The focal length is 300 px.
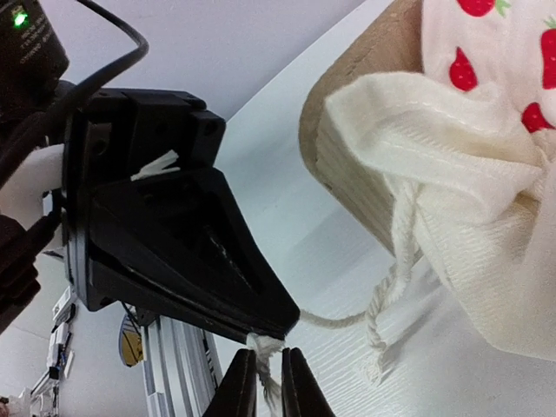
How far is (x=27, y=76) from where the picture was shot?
9.7 centimetres

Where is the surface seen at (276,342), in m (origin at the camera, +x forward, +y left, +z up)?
(0.095, -0.002, -0.046)

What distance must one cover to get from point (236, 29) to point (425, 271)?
438 millimetres

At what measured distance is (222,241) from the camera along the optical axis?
0.123 metres

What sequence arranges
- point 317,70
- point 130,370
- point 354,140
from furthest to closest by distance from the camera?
point 317,70, point 130,370, point 354,140

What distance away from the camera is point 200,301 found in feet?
0.307

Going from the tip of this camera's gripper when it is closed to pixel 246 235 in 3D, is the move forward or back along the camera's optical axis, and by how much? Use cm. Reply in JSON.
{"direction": "forward", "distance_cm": 2.6}

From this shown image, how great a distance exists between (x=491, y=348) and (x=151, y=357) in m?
0.346

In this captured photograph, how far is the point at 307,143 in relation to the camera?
109mm

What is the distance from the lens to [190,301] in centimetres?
9.6

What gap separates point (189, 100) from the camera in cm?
12.4

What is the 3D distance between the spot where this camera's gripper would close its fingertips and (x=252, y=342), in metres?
0.009

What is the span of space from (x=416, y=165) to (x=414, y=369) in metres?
0.161

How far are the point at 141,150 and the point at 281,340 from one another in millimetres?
90

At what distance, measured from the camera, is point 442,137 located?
6.4 centimetres

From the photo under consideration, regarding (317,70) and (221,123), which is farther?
(317,70)

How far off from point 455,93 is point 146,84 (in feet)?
1.581

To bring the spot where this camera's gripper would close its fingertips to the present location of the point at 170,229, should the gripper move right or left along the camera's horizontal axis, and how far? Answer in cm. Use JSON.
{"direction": "left", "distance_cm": 4.0}

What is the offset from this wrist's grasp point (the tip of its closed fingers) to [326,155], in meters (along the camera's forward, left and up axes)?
(0.017, -0.021, 0.072)

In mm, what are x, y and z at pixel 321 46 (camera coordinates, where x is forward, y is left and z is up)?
(422, -79, 258)

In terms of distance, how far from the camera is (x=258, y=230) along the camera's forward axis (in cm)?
31.7

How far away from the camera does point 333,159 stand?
0.367 feet

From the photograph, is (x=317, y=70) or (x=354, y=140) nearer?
(x=354, y=140)

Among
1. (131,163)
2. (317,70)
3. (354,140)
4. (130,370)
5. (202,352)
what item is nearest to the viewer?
(354,140)

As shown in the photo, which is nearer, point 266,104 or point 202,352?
point 202,352

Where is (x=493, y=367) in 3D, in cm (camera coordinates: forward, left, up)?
(12.6, -13.2, -9.4)

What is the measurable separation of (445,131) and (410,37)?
0.177 feet
